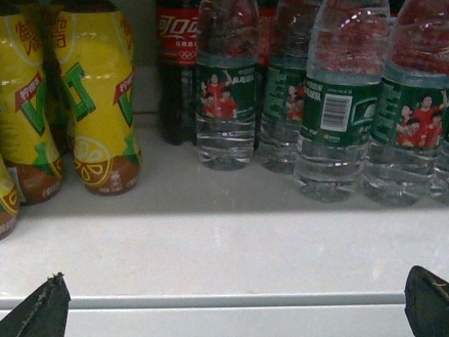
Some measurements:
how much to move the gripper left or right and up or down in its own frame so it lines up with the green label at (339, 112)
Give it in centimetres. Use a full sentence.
The alignment correction needed for the green label at (339, 112) in the end effector's frame is 11 centimetres right and 5 centimetres down.

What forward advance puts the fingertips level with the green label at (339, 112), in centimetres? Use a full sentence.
In the pointing direction, the distance still to close between the jaws and the green label at (339, 112) is 27 centimetres.

